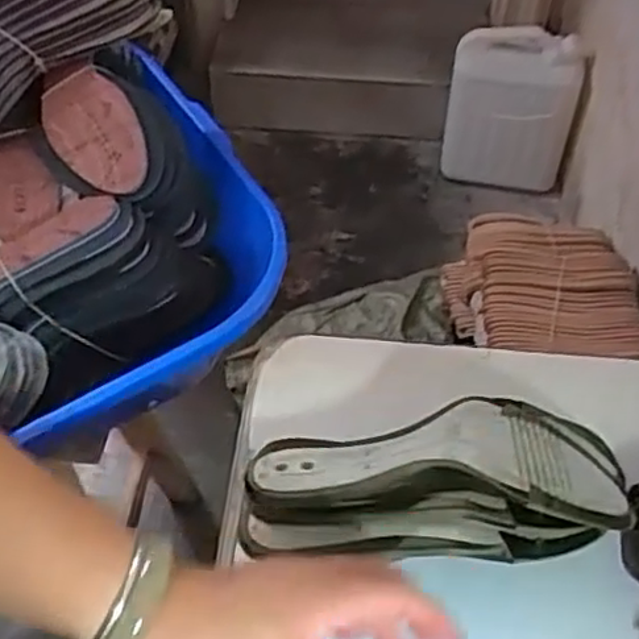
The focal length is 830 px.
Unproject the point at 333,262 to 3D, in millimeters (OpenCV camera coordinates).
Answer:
(32, -124, 1807)

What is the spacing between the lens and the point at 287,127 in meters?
2.045

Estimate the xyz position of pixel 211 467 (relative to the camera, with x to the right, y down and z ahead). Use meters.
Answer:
(-0.207, 0.283, 1.586)

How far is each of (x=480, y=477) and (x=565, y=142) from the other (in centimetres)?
146.0

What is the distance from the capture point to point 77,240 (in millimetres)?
691

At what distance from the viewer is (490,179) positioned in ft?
6.250

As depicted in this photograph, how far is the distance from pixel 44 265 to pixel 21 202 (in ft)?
0.314

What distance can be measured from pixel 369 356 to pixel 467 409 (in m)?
0.143

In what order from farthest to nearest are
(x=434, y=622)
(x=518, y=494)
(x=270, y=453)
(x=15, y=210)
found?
1. (x=15, y=210)
2. (x=270, y=453)
3. (x=518, y=494)
4. (x=434, y=622)

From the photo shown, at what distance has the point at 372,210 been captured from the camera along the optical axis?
1.882m

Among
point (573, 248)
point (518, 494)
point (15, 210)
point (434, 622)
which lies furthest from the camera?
point (573, 248)

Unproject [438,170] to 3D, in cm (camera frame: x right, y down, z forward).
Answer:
(27.9, -35.1, 194.7)

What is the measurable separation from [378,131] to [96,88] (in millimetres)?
1330

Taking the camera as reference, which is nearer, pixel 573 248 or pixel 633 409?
pixel 633 409

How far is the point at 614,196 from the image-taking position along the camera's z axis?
148.6cm

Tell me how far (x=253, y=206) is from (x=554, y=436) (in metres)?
0.398

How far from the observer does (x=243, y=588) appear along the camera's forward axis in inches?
14.75

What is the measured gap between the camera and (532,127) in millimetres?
1761

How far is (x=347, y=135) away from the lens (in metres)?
2.039

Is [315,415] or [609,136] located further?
[609,136]

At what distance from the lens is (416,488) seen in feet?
1.647

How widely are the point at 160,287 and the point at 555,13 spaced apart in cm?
165.0

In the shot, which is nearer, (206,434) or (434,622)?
(434,622)
